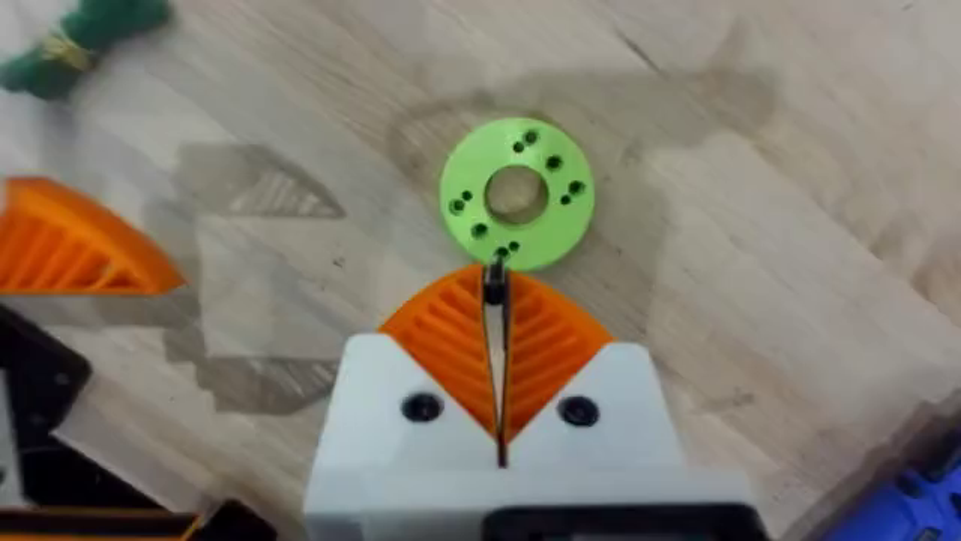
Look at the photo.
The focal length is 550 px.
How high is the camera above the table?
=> The camera is 329 mm above the table.
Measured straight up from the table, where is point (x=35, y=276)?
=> Point (x=35, y=276) is 163 mm above the table.
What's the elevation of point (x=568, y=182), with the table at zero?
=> Point (x=568, y=182) is 17 mm above the table.
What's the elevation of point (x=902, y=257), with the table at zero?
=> Measured up from the table, point (x=902, y=257) is at 0 mm.
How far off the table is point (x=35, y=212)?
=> Point (x=35, y=212) is 163 mm above the table.
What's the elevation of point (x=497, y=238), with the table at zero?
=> Measured up from the table, point (x=497, y=238) is at 17 mm.
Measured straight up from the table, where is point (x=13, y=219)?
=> Relative to the table, the height of point (x=13, y=219) is 165 mm.
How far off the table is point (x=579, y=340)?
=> Measured up from the table, point (x=579, y=340) is at 224 mm.
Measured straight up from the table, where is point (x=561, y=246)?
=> Relative to the table, the height of point (x=561, y=246) is 16 mm.
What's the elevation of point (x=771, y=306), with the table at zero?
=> Point (x=771, y=306) is 0 mm above the table.
